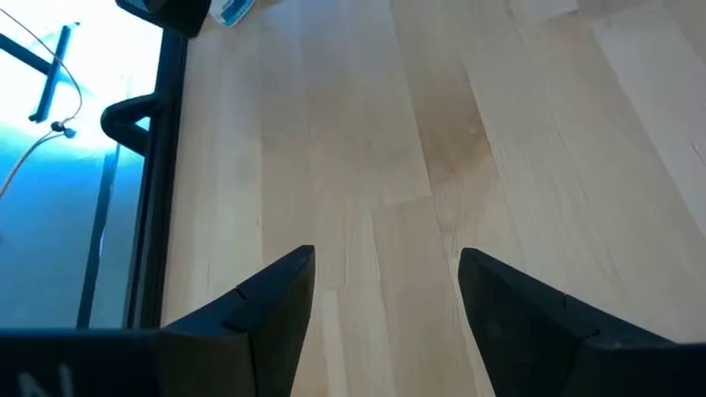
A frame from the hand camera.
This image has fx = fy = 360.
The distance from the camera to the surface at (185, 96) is 0.393 m.
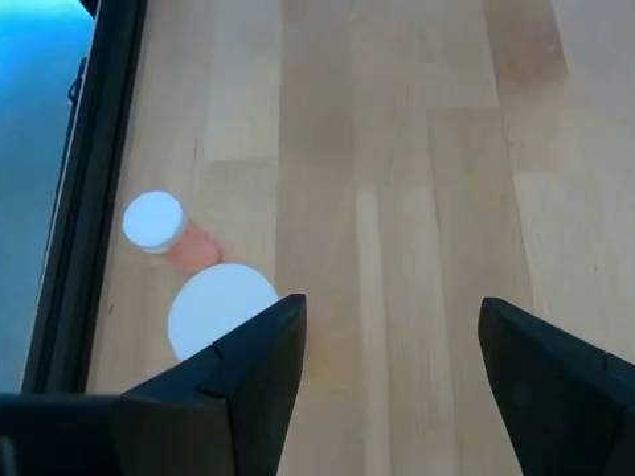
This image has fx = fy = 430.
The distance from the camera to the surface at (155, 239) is 0.191 m.
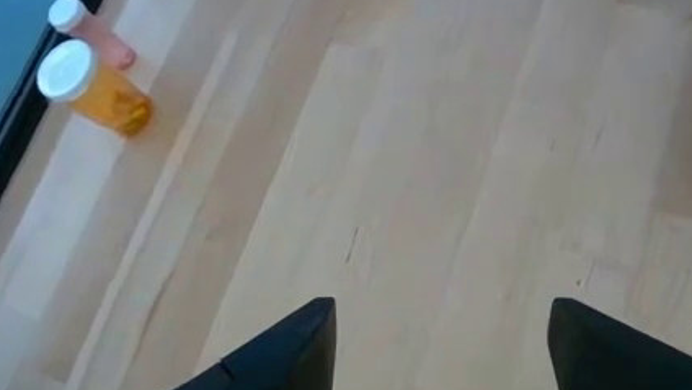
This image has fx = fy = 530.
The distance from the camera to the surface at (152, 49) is 0.464 m.
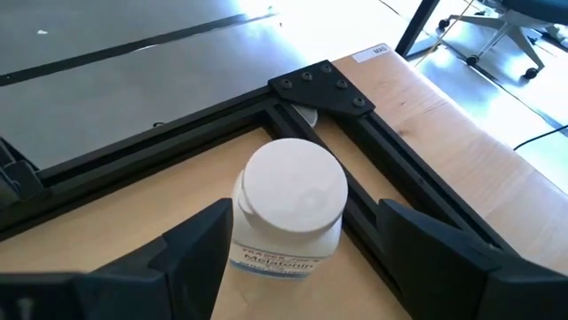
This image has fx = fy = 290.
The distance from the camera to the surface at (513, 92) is 1.779 m.
